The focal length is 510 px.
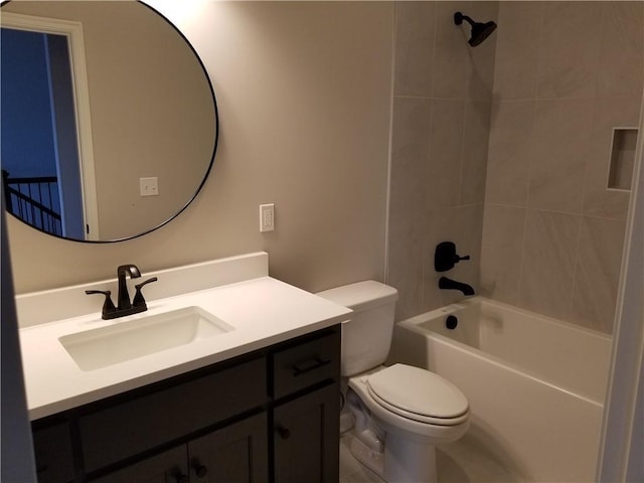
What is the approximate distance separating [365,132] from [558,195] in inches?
43.3

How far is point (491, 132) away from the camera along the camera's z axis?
2.87 m

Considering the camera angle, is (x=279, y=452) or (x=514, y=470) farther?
(x=514, y=470)

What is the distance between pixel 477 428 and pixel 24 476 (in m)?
2.25

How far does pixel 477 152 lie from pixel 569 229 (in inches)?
24.7

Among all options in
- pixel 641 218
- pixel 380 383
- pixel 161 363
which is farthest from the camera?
pixel 380 383

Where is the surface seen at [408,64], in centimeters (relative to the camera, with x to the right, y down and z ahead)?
(40, -82, 238)

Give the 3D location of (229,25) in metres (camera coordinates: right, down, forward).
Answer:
(-0.32, -0.76, 1.81)

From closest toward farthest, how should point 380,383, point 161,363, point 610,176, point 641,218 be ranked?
point 641,218 < point 161,363 < point 380,383 < point 610,176

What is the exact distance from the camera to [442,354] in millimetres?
2482

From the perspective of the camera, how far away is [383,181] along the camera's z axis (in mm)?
2438

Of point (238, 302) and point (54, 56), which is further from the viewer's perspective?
point (238, 302)

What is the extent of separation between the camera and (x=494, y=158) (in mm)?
2875

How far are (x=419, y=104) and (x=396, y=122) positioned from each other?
0.17 meters

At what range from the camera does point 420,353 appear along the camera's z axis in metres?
2.57

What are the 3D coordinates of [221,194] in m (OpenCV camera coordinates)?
(-0.37, -0.17, 1.91)

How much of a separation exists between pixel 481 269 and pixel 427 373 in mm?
1095

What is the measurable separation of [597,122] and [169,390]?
89.2 inches

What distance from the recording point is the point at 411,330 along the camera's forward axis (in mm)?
2580

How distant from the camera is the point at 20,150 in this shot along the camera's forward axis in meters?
1.44

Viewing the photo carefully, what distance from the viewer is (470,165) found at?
280 cm

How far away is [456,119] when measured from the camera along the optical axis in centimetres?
266

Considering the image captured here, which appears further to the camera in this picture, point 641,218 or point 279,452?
point 279,452
